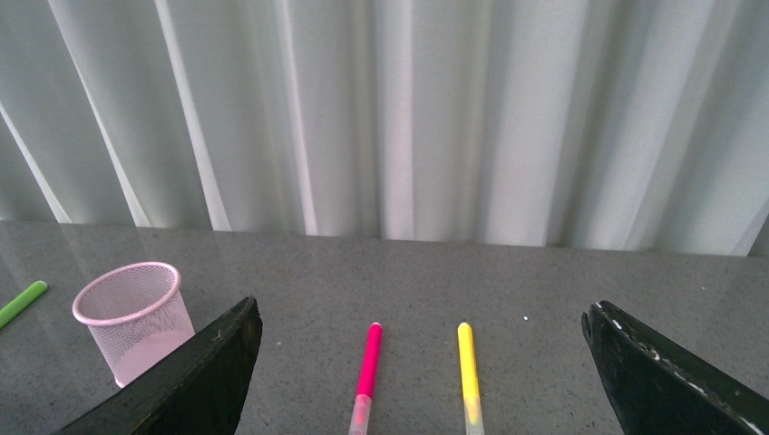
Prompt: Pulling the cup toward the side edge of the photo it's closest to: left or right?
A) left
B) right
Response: A

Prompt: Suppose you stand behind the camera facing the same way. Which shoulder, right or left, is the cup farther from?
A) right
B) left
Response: A

